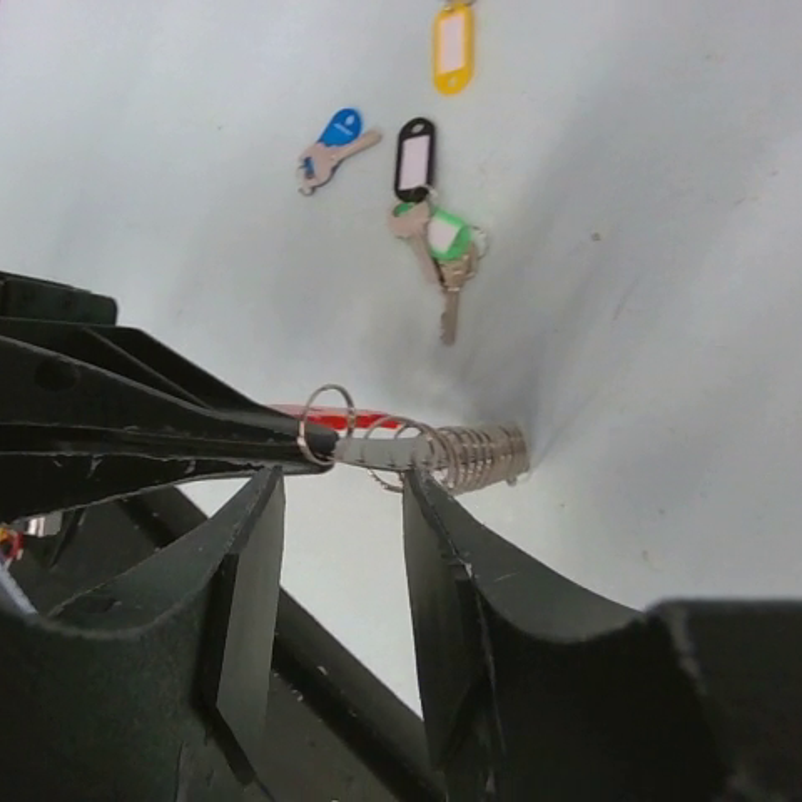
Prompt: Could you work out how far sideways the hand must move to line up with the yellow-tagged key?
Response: 5.7 centimetres to the right.

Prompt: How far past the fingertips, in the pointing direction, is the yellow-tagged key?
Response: Roughly 28.8 centimetres.

